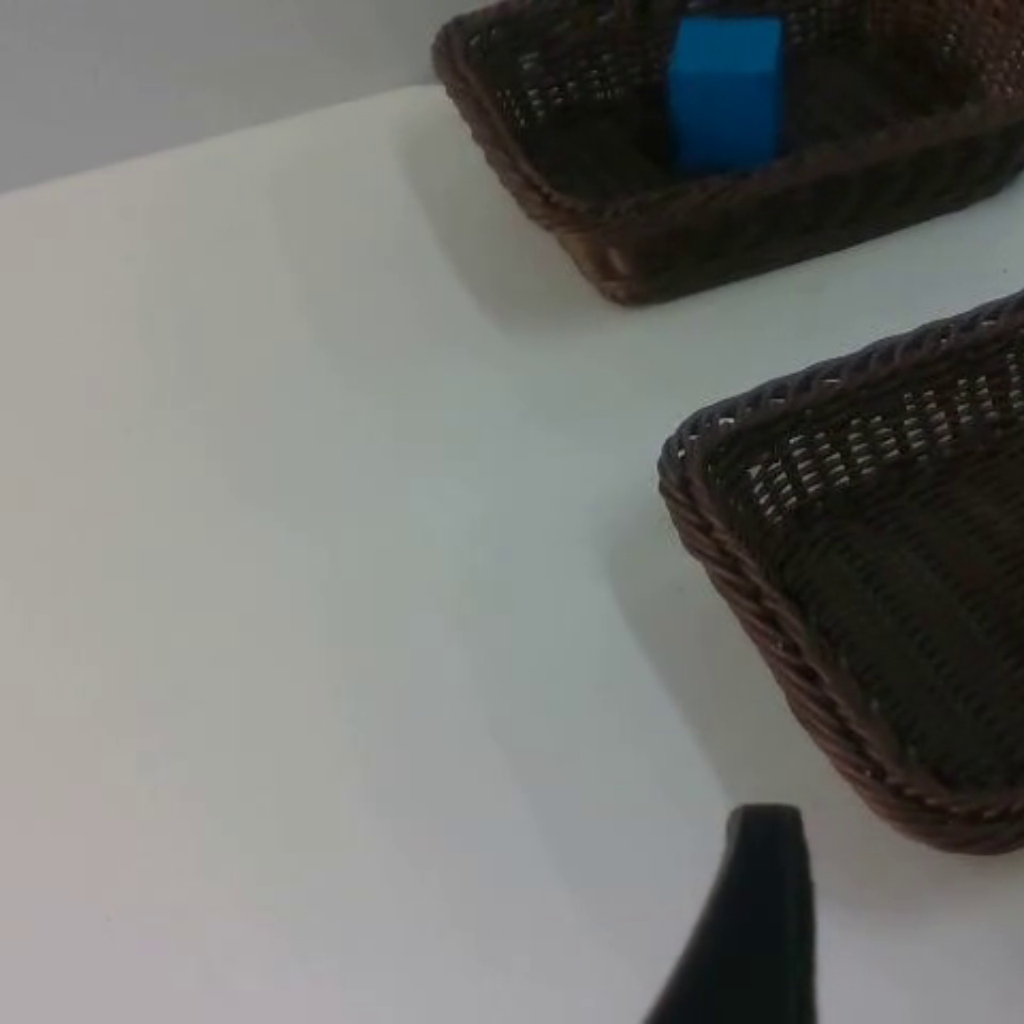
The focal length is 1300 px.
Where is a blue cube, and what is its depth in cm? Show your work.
Pixel: (728, 58)
Endpoints: (668, 94), (781, 94)
Size in pixels = 781 - 668 = 113 px
True size ≈ 5.3 cm
Depth = focal length · true size / size in pixels = 1300 · 5.3 / 113 = 61.0 cm
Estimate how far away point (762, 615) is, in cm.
41.2
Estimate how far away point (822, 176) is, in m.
0.56
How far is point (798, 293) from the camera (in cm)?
60.9
